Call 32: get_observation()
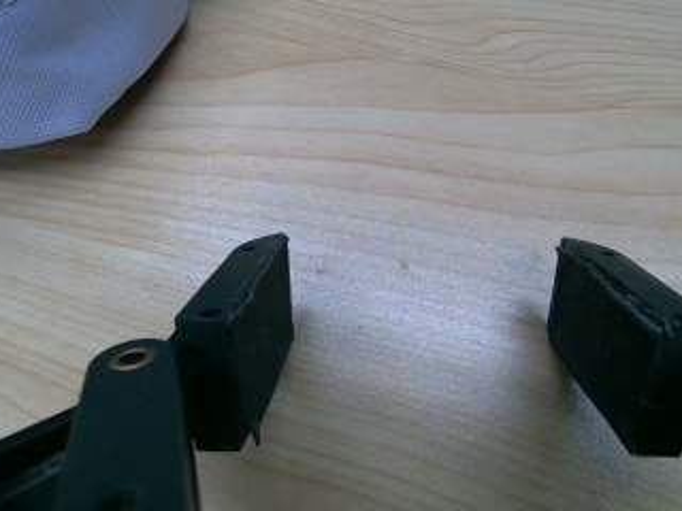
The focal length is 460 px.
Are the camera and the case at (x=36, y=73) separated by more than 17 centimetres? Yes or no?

No.

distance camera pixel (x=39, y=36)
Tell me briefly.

About 11.5 centimetres.

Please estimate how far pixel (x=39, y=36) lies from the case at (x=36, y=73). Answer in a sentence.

It's about 0.8 centimetres.

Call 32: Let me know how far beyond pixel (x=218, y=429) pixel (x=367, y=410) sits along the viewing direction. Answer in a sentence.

It's 2.8 centimetres farther away.

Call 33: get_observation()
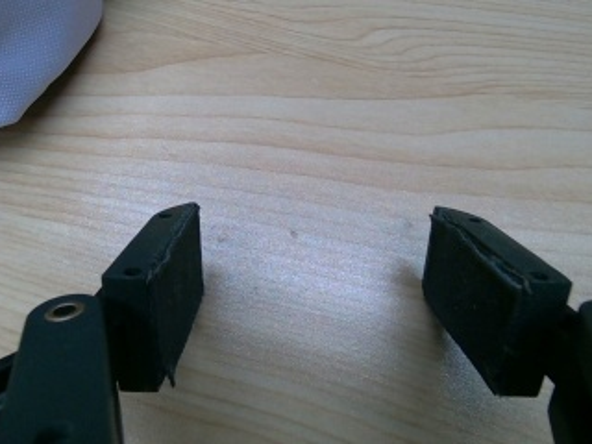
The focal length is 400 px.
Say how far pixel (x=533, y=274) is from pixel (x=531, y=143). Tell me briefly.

8.6 centimetres

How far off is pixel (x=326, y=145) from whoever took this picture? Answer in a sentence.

I'd say 13.1 centimetres.

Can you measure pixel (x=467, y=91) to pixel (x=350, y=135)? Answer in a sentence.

That's roughly 4.8 centimetres.

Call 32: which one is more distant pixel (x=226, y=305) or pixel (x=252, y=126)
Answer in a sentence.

Pixel (x=252, y=126) is deeper.

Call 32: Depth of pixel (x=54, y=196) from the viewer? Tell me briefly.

Roughly 13.3 centimetres.

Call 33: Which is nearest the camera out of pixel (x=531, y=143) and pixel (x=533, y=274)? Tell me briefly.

Pixel (x=533, y=274), by the look of it.

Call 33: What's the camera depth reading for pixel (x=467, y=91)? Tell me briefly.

Maybe 14.5 centimetres.

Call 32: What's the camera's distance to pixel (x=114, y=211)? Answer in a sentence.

It's roughly 12.9 centimetres from the lens.

